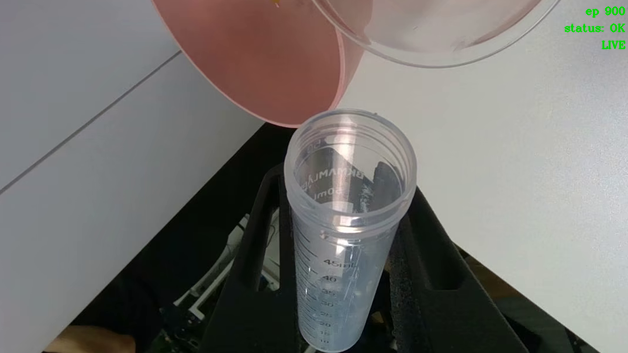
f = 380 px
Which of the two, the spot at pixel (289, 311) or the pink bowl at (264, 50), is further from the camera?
pink bowl at (264, 50)
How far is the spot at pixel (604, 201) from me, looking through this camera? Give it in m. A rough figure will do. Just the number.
0.24
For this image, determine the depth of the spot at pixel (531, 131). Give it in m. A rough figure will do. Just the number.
0.24
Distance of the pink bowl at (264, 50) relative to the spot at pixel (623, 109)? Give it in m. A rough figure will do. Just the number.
0.22
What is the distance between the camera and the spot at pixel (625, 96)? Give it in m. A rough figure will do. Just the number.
0.19
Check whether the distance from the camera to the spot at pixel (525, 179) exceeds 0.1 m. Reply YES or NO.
YES
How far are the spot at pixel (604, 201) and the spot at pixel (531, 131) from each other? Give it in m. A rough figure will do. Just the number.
0.07
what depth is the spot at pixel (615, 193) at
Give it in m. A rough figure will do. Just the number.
0.23
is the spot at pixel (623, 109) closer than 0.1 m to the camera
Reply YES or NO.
NO
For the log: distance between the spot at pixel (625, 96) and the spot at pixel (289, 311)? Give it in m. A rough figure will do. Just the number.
0.21
